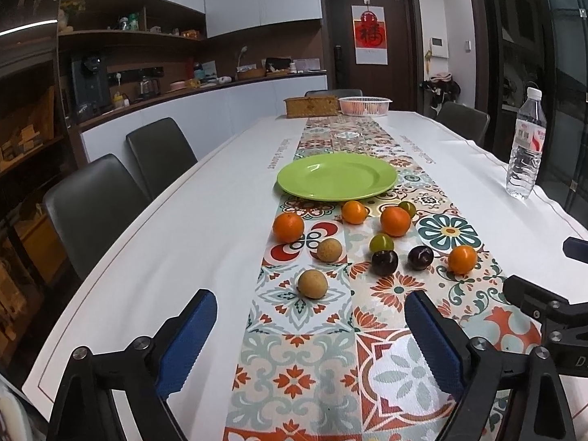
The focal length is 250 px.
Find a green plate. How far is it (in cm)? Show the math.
Pixel: (337, 177)
Edges: (277, 177), (397, 177)
Apparent size = 397 - 277 = 120 px
Actual size ≈ 21.3 cm
Distance from the camera = focal length · actual size / apparent size = 250 · 21.3 / 120 = 44.4 cm
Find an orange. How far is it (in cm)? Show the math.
Pixel: (395, 219)
Edges: (381, 213), (408, 229)
Apparent size = √((408 - 381)² + (229 - 213)²) = 31 px
Actual size ≈ 3.8 cm
Distance from the camera = focal length · actual size / apparent size = 250 · 3.8 / 31 = 30.6 cm
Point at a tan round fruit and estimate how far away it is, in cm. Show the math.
Pixel: (312, 283)
Edges: (299, 277), (326, 290)
Apparent size = √((326 - 299)² + (290 - 277)²) = 30 px
Actual size ≈ 2.9 cm
Distance from the camera = focal length · actual size / apparent size = 250 · 2.9 / 30 = 24.2 cm
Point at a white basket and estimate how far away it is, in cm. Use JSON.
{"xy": [359, 105], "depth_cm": 105.2}
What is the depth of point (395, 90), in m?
2.19
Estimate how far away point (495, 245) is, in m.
0.27
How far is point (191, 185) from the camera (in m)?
0.52
